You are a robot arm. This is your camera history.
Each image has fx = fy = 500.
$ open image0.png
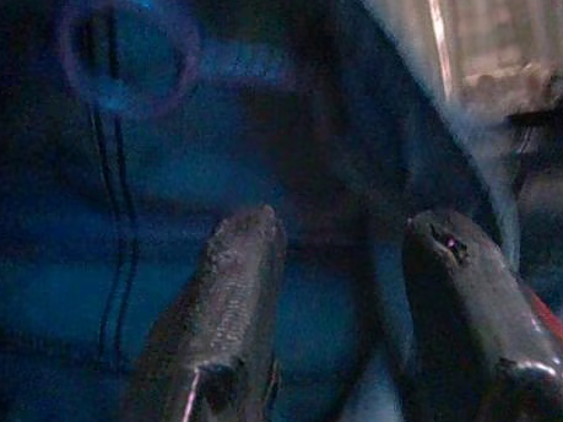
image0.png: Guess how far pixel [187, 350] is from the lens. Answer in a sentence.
It's 6.2 cm away.
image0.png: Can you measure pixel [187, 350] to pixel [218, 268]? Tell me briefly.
1.5 cm or so.
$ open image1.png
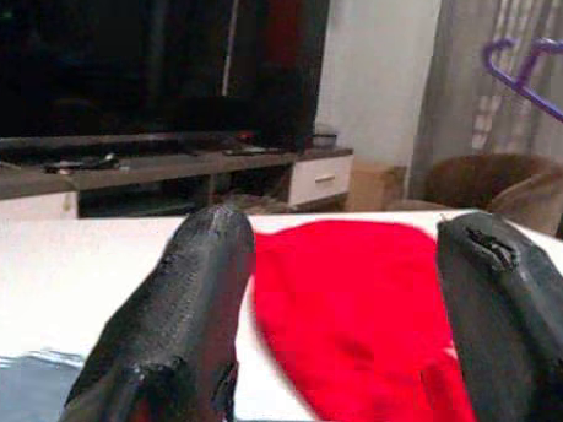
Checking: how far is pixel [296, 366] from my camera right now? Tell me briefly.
Somewhere near 37.3 cm.
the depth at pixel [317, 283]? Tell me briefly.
About 50.2 cm from the camera.
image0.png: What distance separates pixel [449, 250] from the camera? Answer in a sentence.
The camera is 7.5 cm from pixel [449, 250].
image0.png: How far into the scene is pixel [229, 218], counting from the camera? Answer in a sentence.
The camera is 8.8 cm from pixel [229, 218].
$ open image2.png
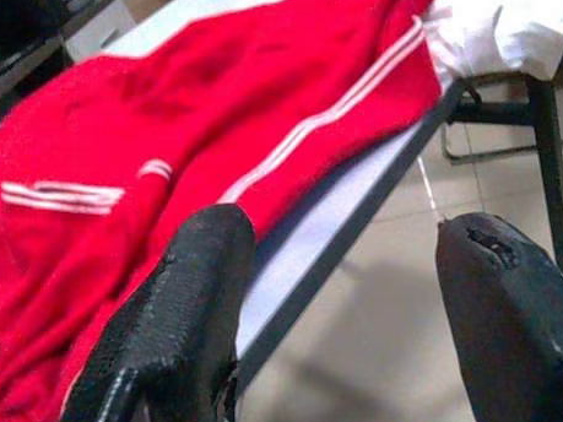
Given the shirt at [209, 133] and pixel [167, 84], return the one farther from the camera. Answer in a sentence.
Pixel [167, 84] is deeper.
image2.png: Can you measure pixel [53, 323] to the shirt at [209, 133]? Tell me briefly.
Around 14.1 cm, point to point.
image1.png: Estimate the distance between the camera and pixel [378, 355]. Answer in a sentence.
Its depth is about 37.8 cm.
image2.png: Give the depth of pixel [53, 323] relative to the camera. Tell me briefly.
About 25.5 cm.
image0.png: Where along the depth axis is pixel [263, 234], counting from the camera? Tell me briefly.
8.2 cm or so.
